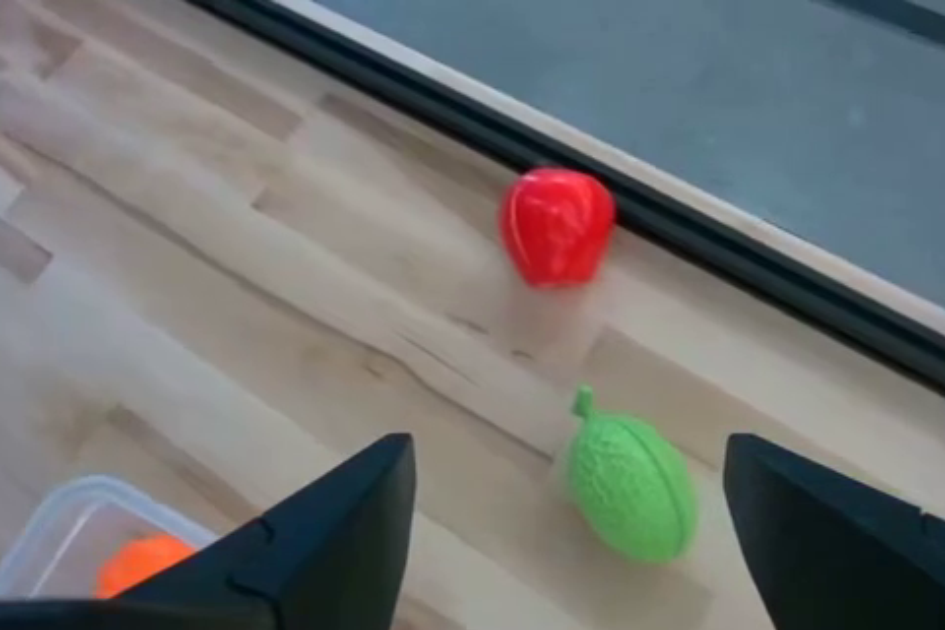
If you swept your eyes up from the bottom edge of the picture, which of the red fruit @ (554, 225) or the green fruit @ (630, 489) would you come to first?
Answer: the green fruit
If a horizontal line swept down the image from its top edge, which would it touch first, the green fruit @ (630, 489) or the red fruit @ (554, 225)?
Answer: the red fruit
